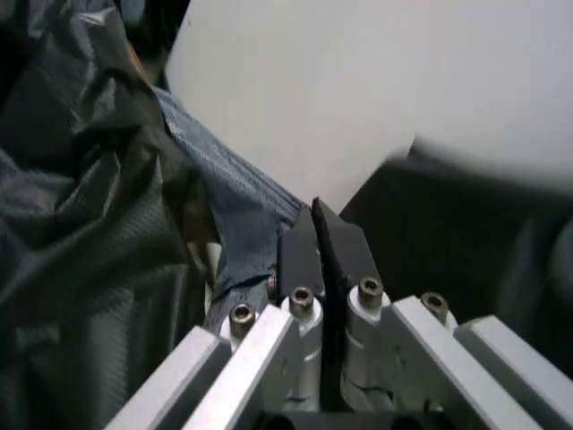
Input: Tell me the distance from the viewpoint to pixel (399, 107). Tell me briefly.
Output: The range from the camera to pixel (399, 107) is 37 centimetres.
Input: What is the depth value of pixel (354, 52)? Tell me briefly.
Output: Pixel (354, 52) appears at a camera distance of 42 centimetres.
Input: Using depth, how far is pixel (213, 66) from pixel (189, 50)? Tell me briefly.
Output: As the crow flies, pixel (213, 66) to pixel (189, 50) is 14 centimetres.
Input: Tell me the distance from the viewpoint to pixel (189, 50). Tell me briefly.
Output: The camera sees pixel (189, 50) at a depth of 78 centimetres.
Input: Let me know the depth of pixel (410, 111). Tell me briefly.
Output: From where the picture was taken, pixel (410, 111) is about 36 centimetres away.
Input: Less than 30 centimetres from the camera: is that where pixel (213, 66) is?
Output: No
